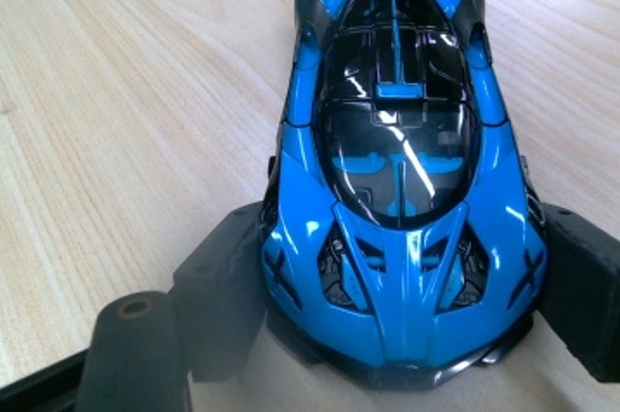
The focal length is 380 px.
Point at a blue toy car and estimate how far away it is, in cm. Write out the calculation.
Position in the image: (406, 251)
Edges: (267, 192), (532, 192)
Span in the image = 532 - 267 = 265 px
Actual span ~ 6.2 cm
Distance from the camera = focal length * actual span / span in the image = 380 * 6.2 / 265 = 8.9 cm
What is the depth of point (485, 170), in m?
0.094
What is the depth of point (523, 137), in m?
0.130
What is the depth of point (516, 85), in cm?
14.3
